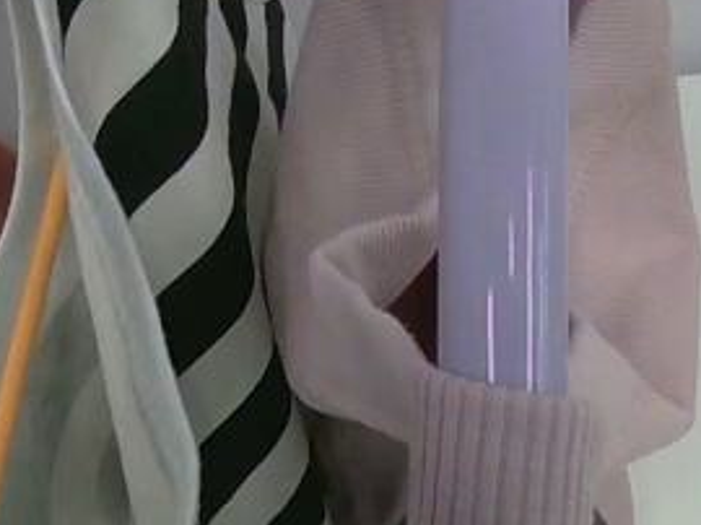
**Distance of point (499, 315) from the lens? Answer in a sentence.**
The estimated depth of point (499, 315) from the camera is 3.6 in.

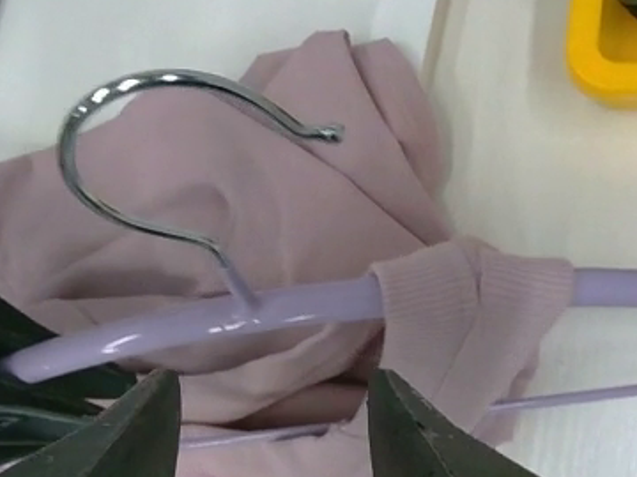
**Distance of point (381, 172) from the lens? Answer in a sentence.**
The estimated depth of point (381, 172) from the camera is 12.3 in.

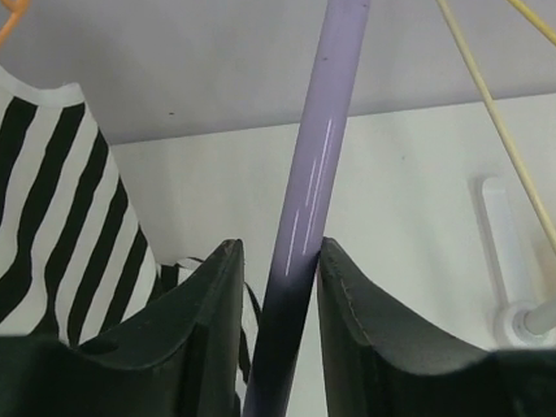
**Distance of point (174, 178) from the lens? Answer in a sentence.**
The estimated depth of point (174, 178) from the camera is 26.4 in.

